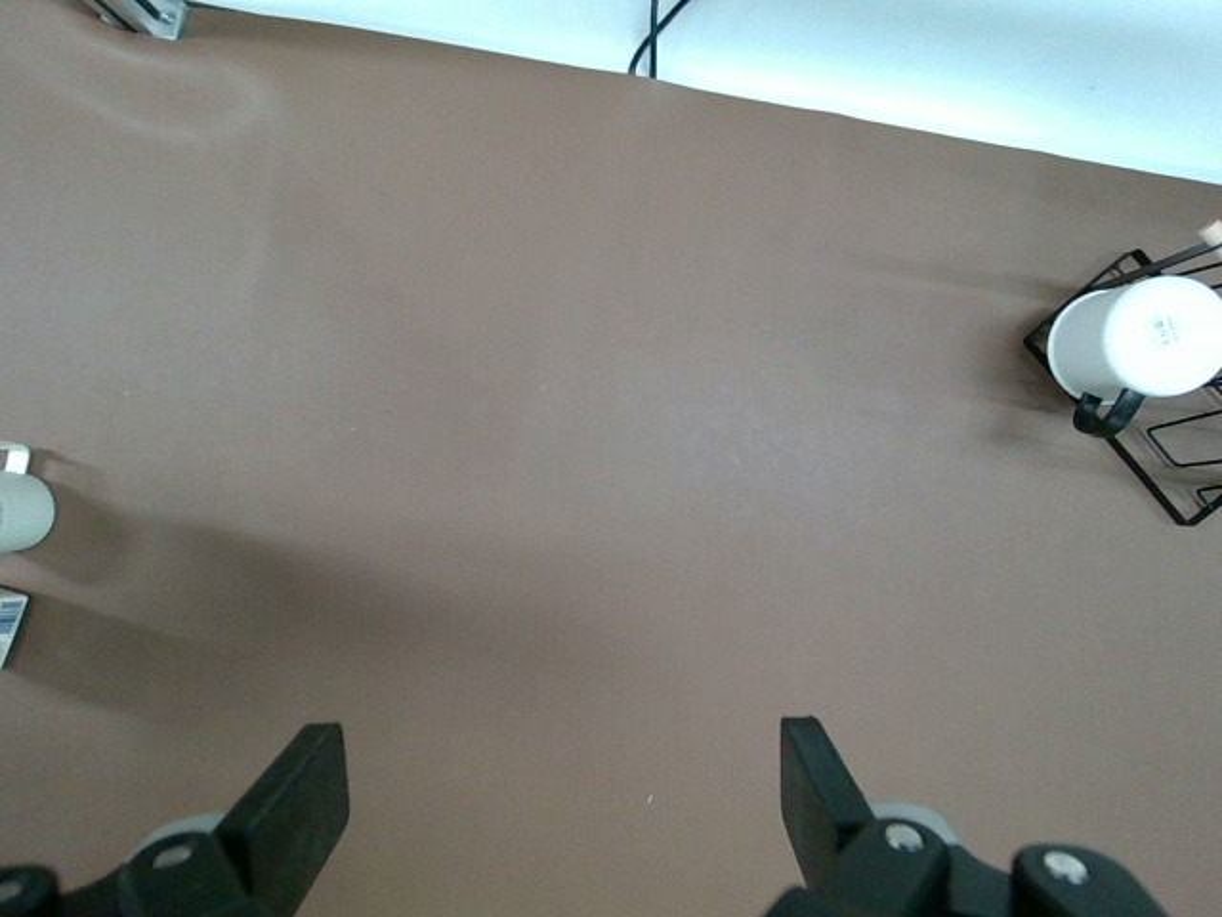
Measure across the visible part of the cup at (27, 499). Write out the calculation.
Actual span ~ 9.6 cm
Opposite edges: (27, 447), (27, 547)
Apparent span = 547 - 447 = 100 px
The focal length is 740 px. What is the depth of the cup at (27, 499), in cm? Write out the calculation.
Depth = focal length * actual span / apparent span = 740 * 9.6 / 100 = 71.0 cm
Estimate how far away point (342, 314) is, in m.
0.70
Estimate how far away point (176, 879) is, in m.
0.10
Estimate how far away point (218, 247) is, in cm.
71.1
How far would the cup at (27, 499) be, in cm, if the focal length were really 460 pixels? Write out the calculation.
Depth = focal length * actual span / apparent span = 460 * 9.6 / 100 = 44.2 cm
